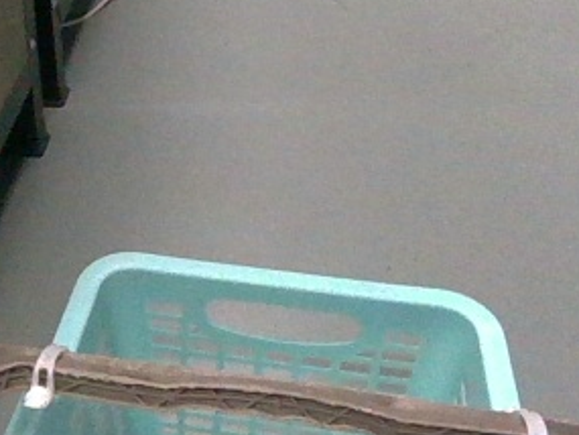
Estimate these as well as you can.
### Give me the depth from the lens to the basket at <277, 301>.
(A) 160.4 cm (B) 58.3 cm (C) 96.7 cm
(B)

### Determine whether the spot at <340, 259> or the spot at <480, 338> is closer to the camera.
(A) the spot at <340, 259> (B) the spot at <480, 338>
(B)

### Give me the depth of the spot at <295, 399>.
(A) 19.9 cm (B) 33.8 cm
(B)

